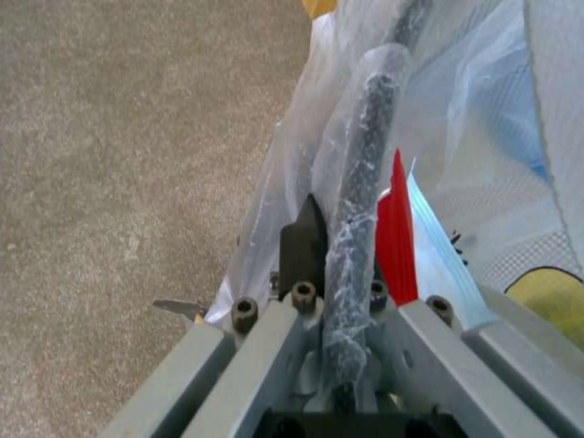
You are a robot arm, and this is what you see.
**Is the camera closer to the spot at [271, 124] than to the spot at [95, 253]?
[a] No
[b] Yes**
[a] No

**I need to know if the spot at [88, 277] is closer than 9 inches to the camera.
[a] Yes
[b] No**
[b] No

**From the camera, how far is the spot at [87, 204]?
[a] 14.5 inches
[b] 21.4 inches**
[a] 14.5 inches

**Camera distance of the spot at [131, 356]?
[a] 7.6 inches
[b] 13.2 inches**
[b] 13.2 inches

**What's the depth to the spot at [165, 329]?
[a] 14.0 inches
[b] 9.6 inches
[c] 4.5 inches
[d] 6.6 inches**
[a] 14.0 inches

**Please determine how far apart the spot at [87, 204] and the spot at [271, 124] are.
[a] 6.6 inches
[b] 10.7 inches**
[b] 10.7 inches

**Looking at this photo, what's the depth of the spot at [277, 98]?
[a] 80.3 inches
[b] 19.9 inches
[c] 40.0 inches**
[b] 19.9 inches

